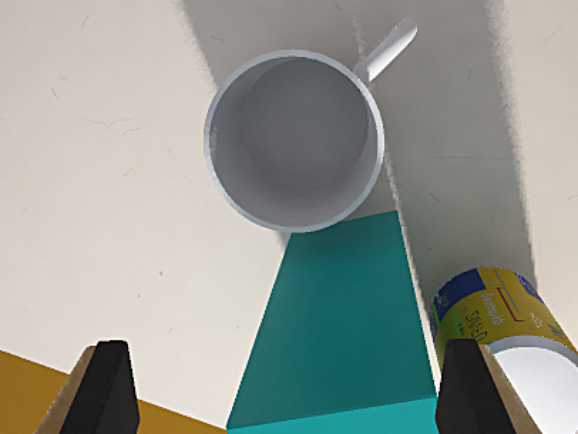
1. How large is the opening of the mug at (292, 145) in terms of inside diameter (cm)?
8.7cm.
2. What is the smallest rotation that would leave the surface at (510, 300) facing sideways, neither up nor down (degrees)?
0°.
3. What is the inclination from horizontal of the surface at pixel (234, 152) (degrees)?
87°.
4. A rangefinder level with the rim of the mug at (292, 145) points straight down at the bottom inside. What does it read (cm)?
7.4cm.
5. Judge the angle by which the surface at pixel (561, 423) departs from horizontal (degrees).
0°.
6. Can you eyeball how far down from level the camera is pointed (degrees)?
73°.
